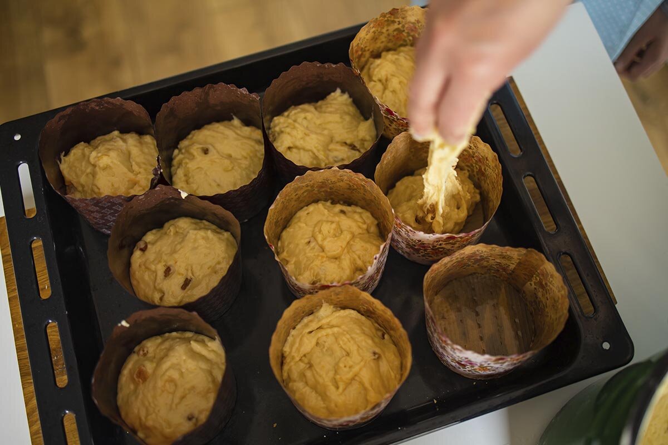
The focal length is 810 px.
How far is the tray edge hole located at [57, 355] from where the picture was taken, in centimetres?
56.2 centimetres
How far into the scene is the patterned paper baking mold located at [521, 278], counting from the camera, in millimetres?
553 millimetres
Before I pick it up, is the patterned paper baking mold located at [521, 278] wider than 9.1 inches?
no
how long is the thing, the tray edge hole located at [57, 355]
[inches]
1.8 inches
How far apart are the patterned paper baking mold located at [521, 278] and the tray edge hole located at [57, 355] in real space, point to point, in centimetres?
32.5 centimetres
